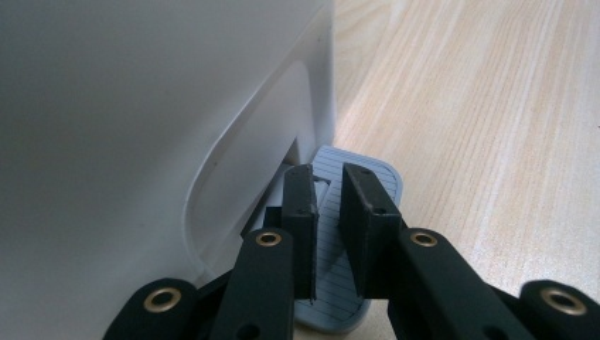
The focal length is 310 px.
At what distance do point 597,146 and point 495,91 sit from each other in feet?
0.156

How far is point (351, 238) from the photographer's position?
84mm

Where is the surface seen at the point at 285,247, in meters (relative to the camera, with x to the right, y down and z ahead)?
(-0.003, 0.016, 0.064)

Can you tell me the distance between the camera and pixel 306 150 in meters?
0.112

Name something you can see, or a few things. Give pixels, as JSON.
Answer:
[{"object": "ribbed grey pedal", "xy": [354, 156]}]

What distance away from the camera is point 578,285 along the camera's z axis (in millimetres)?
98

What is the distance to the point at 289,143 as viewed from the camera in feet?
0.317

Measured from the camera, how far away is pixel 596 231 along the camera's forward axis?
0.350 ft

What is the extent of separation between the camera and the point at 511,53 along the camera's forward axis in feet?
0.557

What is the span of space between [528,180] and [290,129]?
10.0 centimetres

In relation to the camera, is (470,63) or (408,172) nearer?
(408,172)

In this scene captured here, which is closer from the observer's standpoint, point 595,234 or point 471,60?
point 595,234

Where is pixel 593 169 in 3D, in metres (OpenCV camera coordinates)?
(0.117, 0.000, 0.121)

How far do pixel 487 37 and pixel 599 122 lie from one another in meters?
0.077

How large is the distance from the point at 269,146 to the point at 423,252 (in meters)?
0.048

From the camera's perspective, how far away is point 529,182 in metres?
0.122

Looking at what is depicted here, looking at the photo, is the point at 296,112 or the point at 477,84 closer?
the point at 296,112

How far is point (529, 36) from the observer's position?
17.6 cm
